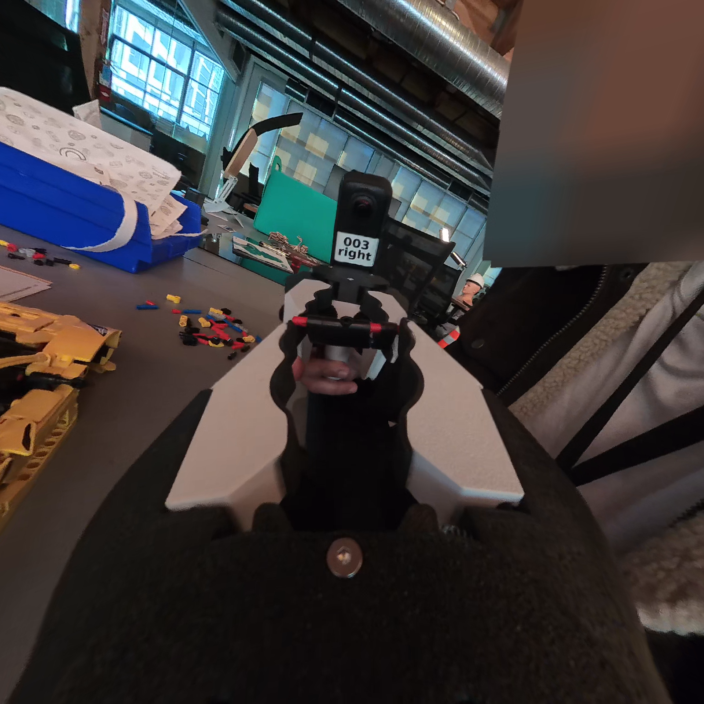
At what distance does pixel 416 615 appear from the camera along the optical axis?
4.3 cm

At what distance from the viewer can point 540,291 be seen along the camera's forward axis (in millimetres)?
269

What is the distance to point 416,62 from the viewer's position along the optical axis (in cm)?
399.4

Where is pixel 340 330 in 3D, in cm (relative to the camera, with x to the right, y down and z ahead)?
(-0.6, -1.1, 14.9)

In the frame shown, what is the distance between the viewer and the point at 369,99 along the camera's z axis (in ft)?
16.120

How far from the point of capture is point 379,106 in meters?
4.970

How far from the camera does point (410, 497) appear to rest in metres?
0.253

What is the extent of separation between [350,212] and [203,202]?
1.220 meters

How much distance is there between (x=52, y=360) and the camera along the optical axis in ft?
0.603

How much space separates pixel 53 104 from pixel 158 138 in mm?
5231

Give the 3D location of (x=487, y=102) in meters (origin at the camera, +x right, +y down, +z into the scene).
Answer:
(1.389, -2.568, 3.036)

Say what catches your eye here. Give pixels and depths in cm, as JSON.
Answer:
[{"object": "blue bin", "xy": [68, 213], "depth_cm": 38.1}]

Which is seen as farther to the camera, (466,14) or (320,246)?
(466,14)

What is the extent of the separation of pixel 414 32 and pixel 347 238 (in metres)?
3.716

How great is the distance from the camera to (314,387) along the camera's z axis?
0.266m

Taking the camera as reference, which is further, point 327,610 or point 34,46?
point 34,46

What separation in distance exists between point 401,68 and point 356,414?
5.772 metres
